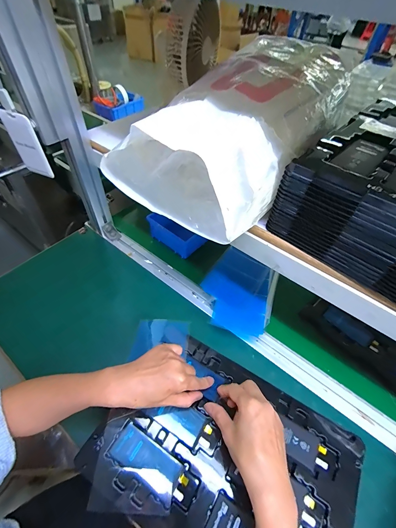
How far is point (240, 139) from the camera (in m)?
0.306
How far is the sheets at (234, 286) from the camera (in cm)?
51.0
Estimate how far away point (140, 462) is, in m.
0.333
